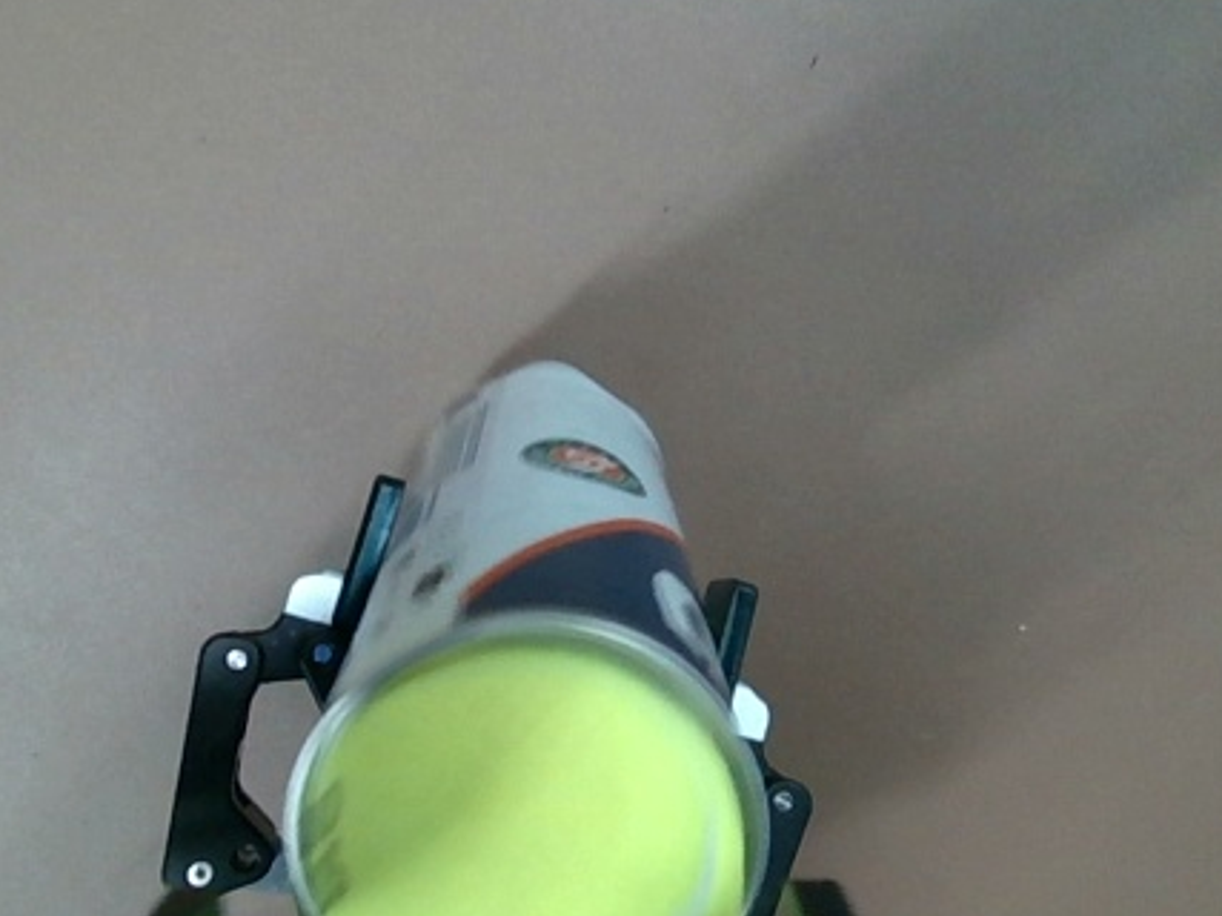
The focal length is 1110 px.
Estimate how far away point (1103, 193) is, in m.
0.34
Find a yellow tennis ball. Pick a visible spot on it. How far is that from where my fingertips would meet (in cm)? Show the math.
Where the fingertips would meet: at (506, 914), depth ≈ 16.4 cm
Yellow tennis ball: at (519, 820), depth ≈ 14.4 cm
Ahead = object depth - fingertip depth = 14.4 - 16.4 = -2.0 cm
Right of the fingertips ≈ 0.3 cm
Down from the fingertips ≈ -1.9 cm
Distance = √(ahead² + right² + down²) = √((-2.0)² + 0.3² + (-1.9)²) = 2.8 cm
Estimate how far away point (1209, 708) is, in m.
0.40
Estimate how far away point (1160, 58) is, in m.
0.32
